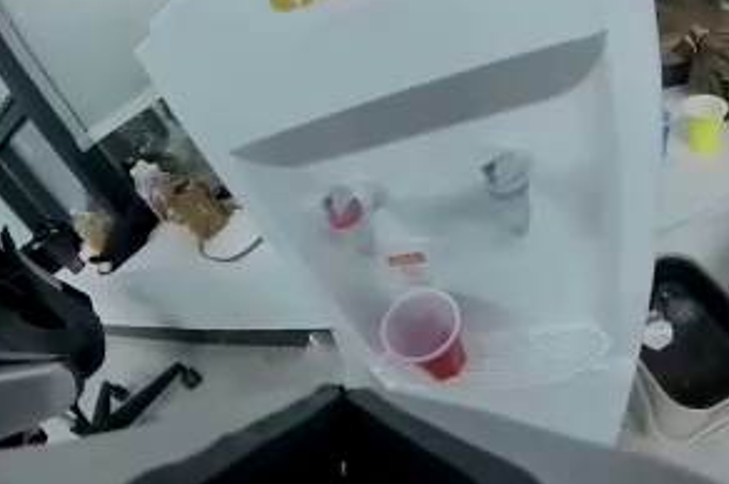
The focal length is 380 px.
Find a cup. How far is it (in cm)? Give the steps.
Location: (420, 333)
Edge pixels: (412, 365), (447, 295)
Apparent span = √((447 - 412)² + (365 - 295)²) = 78 px
Physical span ≈ 7.2 cm
Depth = focal length × physical span / apparent span = 380 × 7.2 / 78 = 35.1 cm
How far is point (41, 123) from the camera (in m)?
1.18
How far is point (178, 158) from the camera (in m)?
1.30
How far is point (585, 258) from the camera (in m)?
0.27
